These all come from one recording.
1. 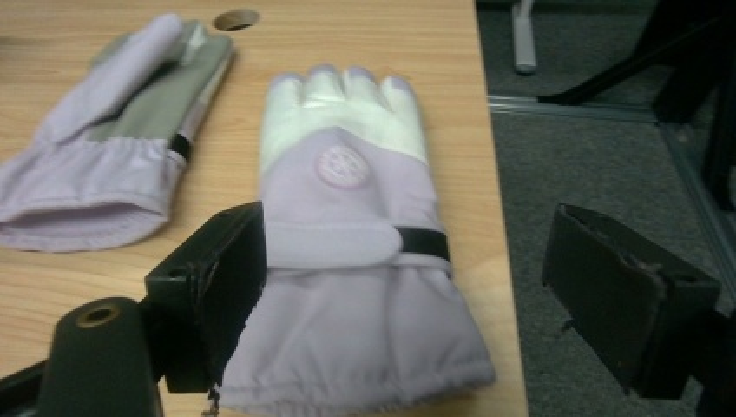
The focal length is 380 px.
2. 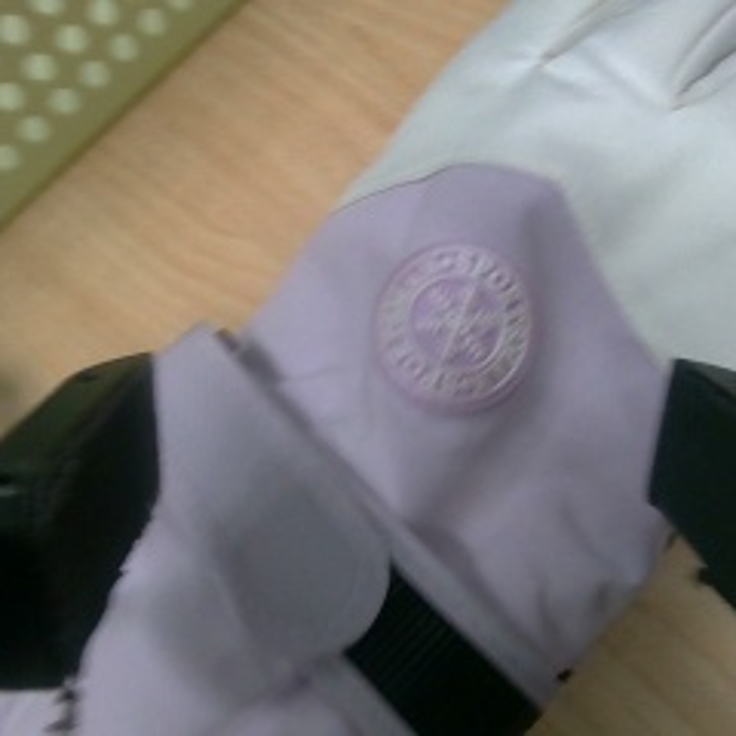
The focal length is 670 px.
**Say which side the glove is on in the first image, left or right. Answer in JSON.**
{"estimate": "left"}

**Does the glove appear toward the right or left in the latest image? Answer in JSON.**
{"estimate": "right"}

